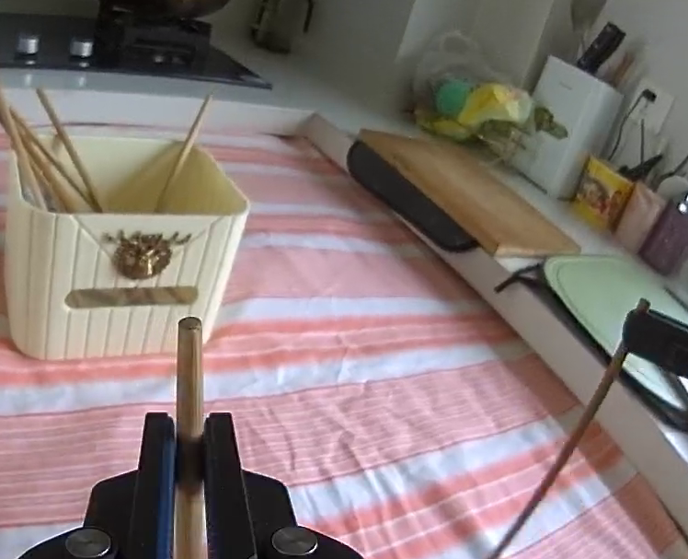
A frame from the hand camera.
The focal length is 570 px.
### Compared with pixel 602,121, is pixel 321,262 closer to the camera? Write 1 for yes and 0 for no.
1

### Compared with pixel 530,222, is pixel 41,510 closer to the camera? Write 1 for yes and 0 for no.
1

### Compared with pixel 484,411, is pixel 34,455 closer to the camera? Write 1 for yes and 0 for no.
1

### Looking at this photo, what's the depth of pixel 555,87? Measure in cm.
approximately 103.2cm

### What's the spatial distance between pixel 484,411 and pixel 41,510? Measure in cm.
approximately 39.3cm

### What's the spatial distance between pixel 34,455 and pixel 321,262? Measure in cm.
approximately 38.0cm

### Calculate the distance from pixel 602,121 to pixel 555,87. Measure in cm.
approximately 11.6cm

